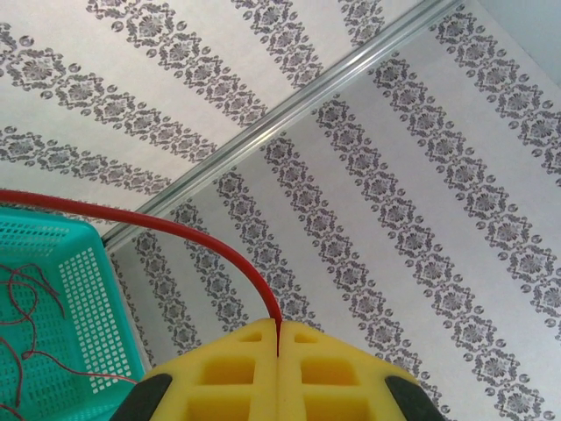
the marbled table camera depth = not in the image
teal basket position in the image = (88, 290)
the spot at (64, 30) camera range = 388 mm
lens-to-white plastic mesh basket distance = not in the image
